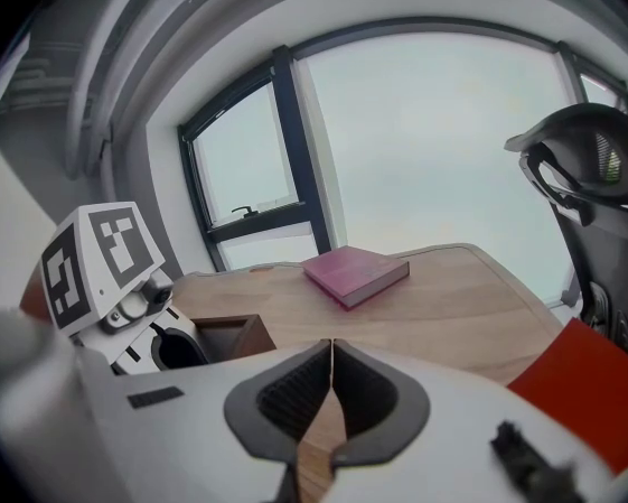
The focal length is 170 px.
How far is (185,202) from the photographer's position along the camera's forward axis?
106.3cm

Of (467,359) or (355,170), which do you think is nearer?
(467,359)

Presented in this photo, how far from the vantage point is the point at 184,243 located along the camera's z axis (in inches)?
41.00

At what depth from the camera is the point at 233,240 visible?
46.50 inches

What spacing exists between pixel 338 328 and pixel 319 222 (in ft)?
2.105

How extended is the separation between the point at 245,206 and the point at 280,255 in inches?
15.48

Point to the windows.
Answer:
(419, 139)

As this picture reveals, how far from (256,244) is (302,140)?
698mm

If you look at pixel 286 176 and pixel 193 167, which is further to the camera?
pixel 193 167

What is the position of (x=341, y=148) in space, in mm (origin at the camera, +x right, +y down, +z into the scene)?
(128, -506, 748)

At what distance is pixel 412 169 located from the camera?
2.172ft

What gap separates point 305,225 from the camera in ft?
3.038

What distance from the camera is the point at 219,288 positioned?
0.542m

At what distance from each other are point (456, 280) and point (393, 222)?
1.937 ft

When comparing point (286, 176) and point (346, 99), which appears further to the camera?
point (286, 176)

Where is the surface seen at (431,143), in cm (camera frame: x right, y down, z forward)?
(52.0, -49.8, 58.7)

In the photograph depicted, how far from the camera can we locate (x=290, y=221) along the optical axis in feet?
3.013

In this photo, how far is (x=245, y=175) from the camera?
987 mm
